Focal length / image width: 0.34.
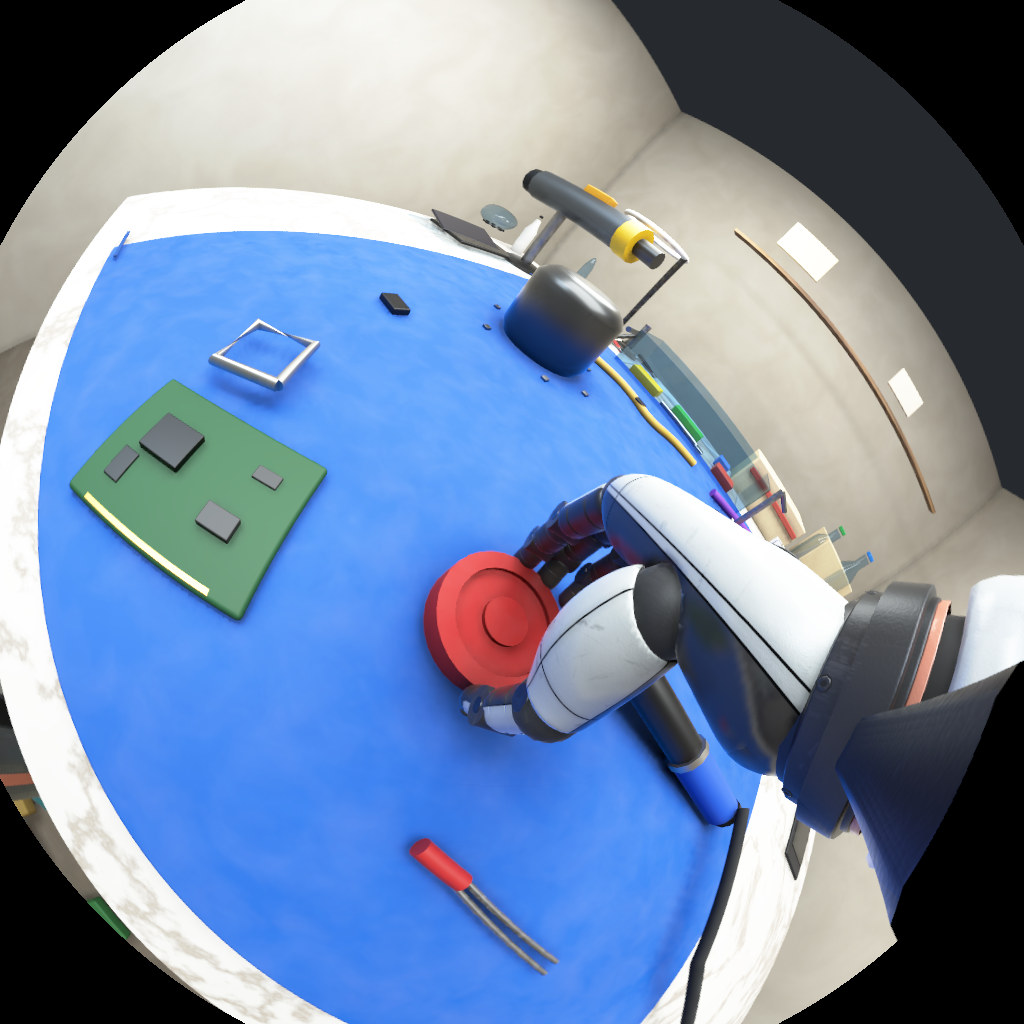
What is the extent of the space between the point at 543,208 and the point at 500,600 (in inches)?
119.94

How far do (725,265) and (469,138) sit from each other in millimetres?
1956

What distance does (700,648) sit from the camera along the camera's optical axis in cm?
7.5

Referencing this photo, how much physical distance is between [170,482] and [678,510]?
0.943 feet

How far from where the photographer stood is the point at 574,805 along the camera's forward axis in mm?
196

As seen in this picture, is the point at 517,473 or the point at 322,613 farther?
the point at 517,473

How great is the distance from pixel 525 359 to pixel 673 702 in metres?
0.526

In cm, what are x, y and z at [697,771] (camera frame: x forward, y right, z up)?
(23.0, 17.5, -24.4)

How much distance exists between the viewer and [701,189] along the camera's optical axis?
1.570m

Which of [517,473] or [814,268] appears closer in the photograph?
[517,473]

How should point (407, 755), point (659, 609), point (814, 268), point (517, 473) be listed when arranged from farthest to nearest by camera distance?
point (814, 268)
point (517, 473)
point (407, 755)
point (659, 609)

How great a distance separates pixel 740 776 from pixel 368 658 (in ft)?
1.629

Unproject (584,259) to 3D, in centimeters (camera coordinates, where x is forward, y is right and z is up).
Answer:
(241.9, 62.8, 218.8)

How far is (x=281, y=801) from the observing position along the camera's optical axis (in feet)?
0.364

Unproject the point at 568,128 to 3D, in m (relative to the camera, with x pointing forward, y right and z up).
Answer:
(1.309, 0.388, 2.637)

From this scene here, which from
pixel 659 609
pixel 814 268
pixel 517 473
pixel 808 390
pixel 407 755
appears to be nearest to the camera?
pixel 659 609

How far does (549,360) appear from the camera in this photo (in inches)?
21.33

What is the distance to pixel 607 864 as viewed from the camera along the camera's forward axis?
17.2cm

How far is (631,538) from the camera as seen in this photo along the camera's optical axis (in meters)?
0.124

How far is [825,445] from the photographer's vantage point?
1750mm

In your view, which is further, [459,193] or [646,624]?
[459,193]

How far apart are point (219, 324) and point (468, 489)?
330mm

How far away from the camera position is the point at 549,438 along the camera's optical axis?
1.448 ft
